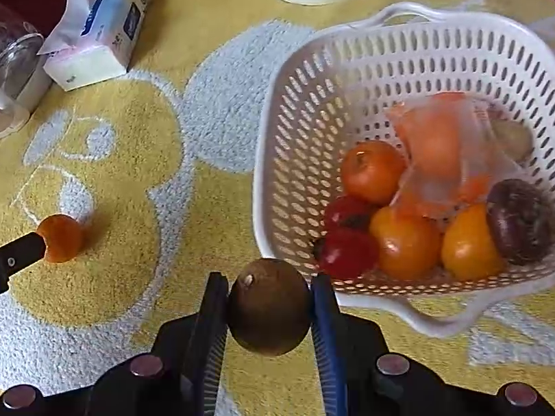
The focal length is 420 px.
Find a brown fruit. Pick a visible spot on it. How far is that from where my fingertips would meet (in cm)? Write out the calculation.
Where the fingertips would meet: pixel (268, 298), depth ≈ 12.9 cm
Brown fruit: pixel (268, 299), depth ≈ 11.3 cm
Ahead = object depth - fingertip depth = 11.3 - 12.9 = -1.6 cm
Right of the fingertips ≈ 0.0 cm
Down from the fingertips ≈ -0.4 cm
Straight-line distance = sqrt(ahead^2 + right^2 + down^2) = sqrt((-1.6)^2 + 0.0^2 + (-0.4)^2) = 1.6 cm
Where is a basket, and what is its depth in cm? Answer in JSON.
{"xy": [329, 98], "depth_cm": 26.5}
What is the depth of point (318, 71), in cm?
25.3
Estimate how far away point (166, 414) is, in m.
0.068
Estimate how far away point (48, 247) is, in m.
0.290
